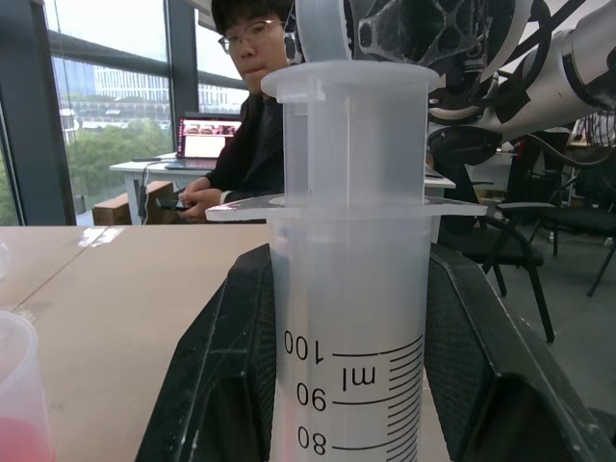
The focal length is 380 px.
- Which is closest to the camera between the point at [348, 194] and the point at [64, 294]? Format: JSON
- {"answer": "point at [348, 194]"}
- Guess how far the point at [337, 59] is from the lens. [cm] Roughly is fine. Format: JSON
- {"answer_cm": 8}
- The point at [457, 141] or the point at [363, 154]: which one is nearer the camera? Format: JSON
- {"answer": "point at [363, 154]"}
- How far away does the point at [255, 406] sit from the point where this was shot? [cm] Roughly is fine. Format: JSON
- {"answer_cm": 6}
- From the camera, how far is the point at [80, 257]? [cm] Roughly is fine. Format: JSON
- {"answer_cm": 47}
